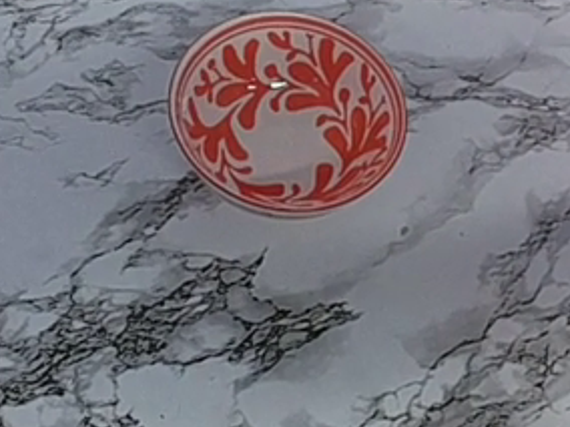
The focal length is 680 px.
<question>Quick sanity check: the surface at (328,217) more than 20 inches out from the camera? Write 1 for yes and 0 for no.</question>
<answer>0</answer>
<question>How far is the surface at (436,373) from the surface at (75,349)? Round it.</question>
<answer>7 inches</answer>
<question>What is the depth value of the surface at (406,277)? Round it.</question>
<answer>14 inches</answer>
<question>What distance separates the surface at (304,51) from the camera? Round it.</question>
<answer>14 inches</answer>
